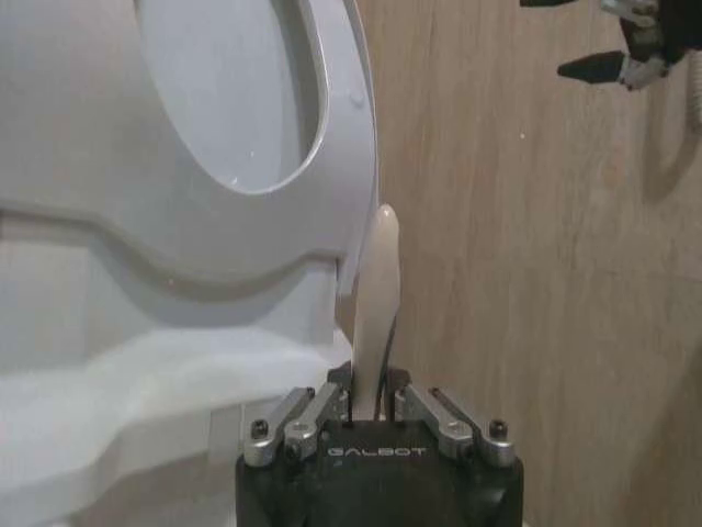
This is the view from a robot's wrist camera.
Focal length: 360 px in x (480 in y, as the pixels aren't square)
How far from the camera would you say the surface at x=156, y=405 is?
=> Approximately 27.5 cm.
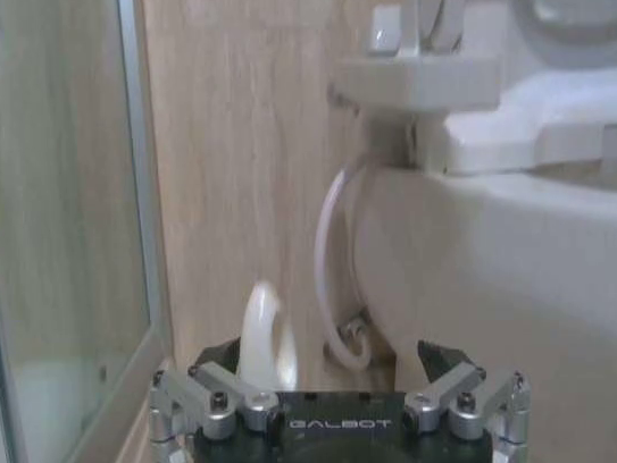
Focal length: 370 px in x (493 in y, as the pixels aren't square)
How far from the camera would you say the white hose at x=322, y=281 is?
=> Approximately 50.0 cm.
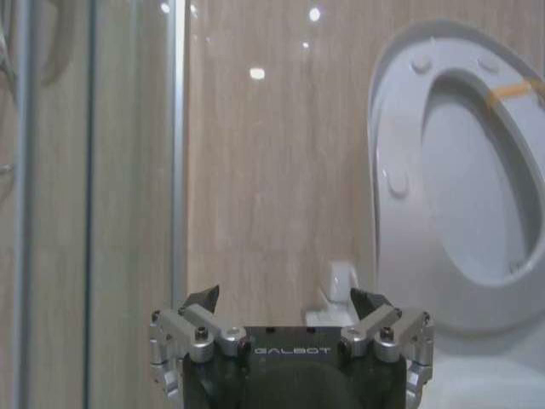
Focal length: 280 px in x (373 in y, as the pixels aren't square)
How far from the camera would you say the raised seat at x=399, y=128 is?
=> Approximately 50.4 cm.
